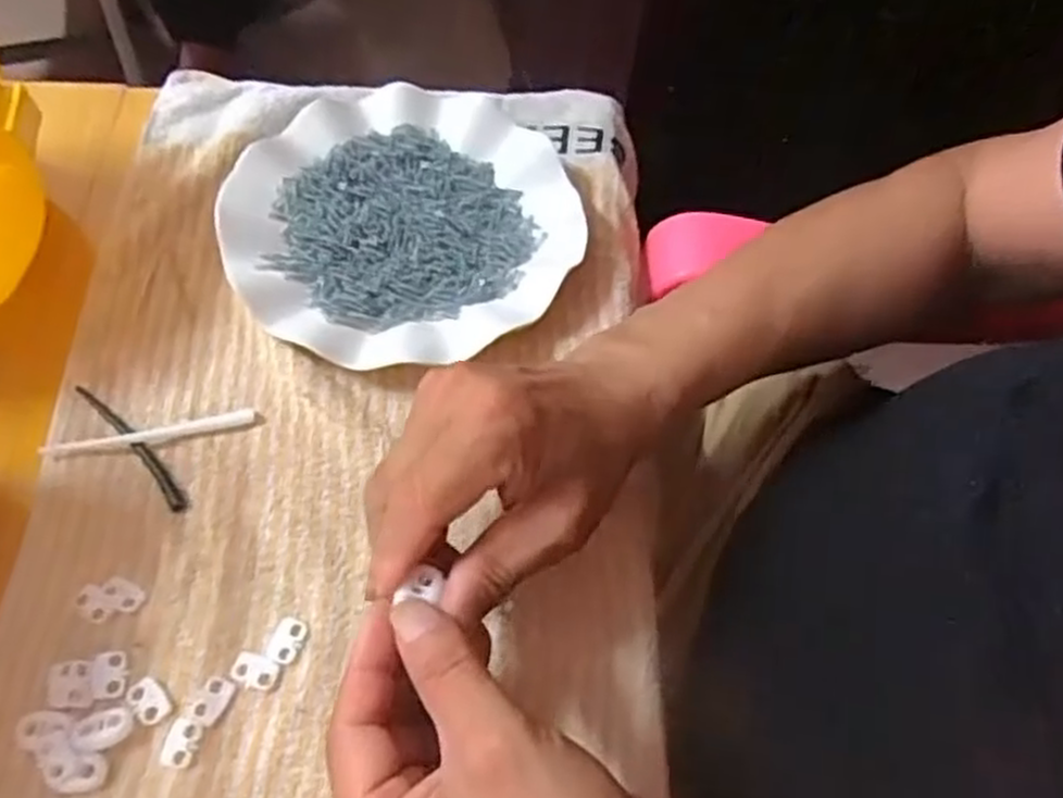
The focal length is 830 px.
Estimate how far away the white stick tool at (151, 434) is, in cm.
39.3
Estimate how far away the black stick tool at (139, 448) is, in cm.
39.1
